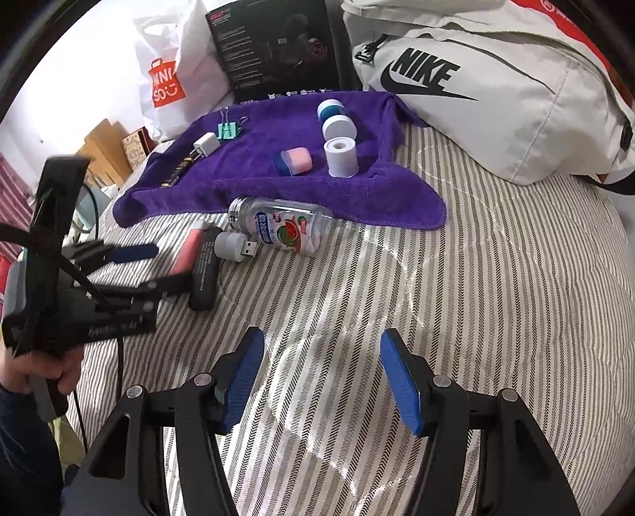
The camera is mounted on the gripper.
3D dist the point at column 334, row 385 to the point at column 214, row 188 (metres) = 0.191
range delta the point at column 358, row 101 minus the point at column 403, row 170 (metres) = 0.106
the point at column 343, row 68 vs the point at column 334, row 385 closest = point at column 334, row 385
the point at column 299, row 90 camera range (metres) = 0.336
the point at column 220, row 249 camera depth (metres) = 0.185
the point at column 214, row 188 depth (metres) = 0.201
